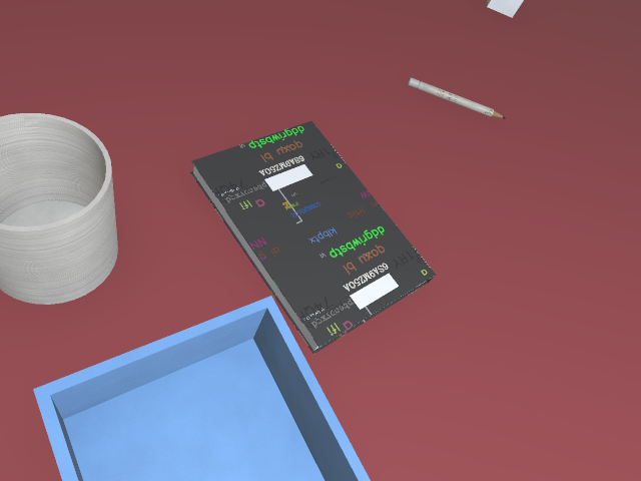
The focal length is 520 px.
Of the point at 341,226 and the pen at 453,98, the one farther from the camera is the pen at 453,98.
From the lens, the book at 311,231 is about forty-two centimetres away.
The distance between the lens and the point at 125,265 is thirty-eight centimetres.
The point at 62,356 is at a depth of thirty-three centimetres.
Judging by eye, the point at 314,471 is thirty-four centimetres from the camera.
Seen from the camera, the point at 248,438 lies at a depth of thirty-three centimetres.
The straight-line distance between the book at 311,231 and the point at 314,471 is eighteen centimetres.
Relative to the point at 24,323, the point at 315,172 is further back by twelve centimetres.
